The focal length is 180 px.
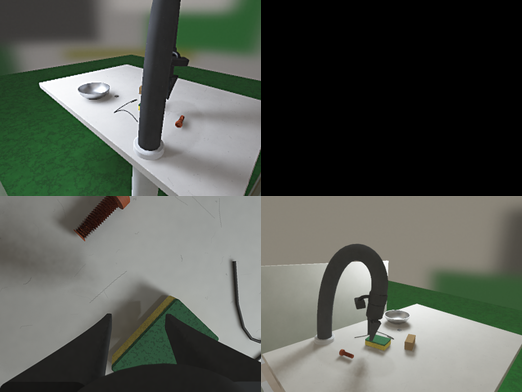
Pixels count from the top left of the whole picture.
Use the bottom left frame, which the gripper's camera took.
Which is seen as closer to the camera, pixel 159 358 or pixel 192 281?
pixel 159 358

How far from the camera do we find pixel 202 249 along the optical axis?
20.7cm

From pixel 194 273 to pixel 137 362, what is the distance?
116mm

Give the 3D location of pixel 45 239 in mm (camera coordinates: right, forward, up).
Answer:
(-90, 194, 58)

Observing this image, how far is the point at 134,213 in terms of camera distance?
0.197 meters

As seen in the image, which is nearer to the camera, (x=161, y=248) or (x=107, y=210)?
(x=107, y=210)

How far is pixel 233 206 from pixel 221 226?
2.4 centimetres

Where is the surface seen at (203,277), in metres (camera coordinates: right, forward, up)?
(0.085, 0.212, 0.019)

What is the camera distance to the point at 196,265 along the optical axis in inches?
8.23

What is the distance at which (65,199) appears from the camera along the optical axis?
0.190 meters

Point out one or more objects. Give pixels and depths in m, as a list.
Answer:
- bolt (101, 214): 0.177 m
- sponge (155, 337): 0.186 m

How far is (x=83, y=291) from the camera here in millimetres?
204

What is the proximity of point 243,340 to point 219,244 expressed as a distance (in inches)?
4.77

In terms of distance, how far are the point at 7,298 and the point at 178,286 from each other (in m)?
0.189

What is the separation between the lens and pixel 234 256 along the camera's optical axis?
21.1 cm

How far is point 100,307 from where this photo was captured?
20.7 centimetres

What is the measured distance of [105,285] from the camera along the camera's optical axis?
8.05 inches
